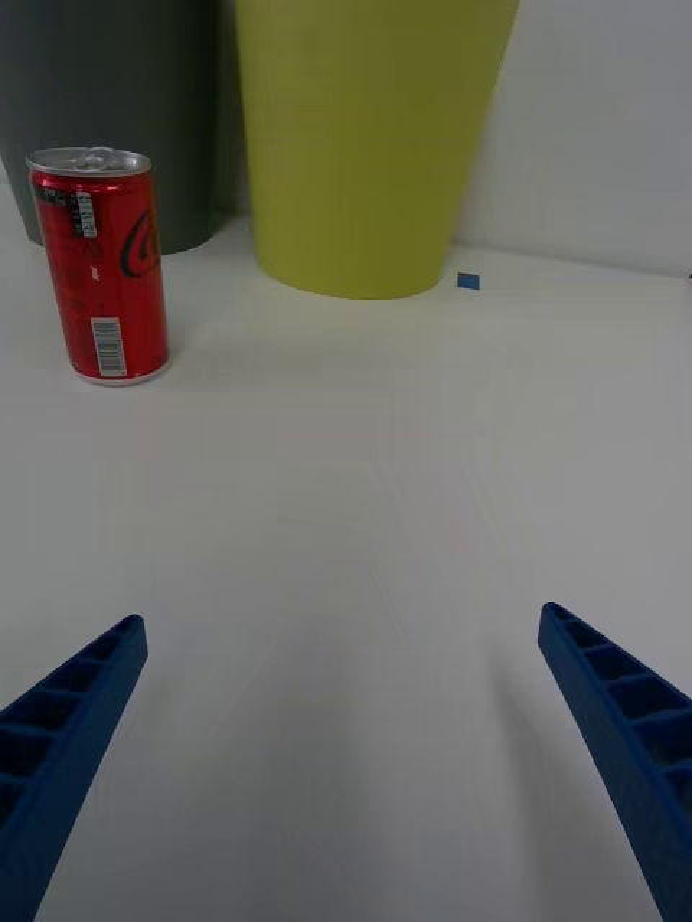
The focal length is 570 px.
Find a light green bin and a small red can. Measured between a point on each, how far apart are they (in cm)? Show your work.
Light green bin: pixel (368, 137), depth ≈ 35.3 cm
Small red can: pixel (100, 265), depth ≈ 25.4 cm
Difference in the image plane ≈ 17.1 cm
Depth difference = 35.3 - 25.4 = 9.9 cm
Distance = sqrt(difference in the image plane^2 + depth difference^2) = sqrt(17.1^2 + 9.9^2) = 19.8 cm
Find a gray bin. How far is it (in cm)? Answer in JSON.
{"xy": [129, 128], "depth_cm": 39.5}
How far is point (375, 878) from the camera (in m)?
0.137
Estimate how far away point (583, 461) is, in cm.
28.9
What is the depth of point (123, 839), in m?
0.138
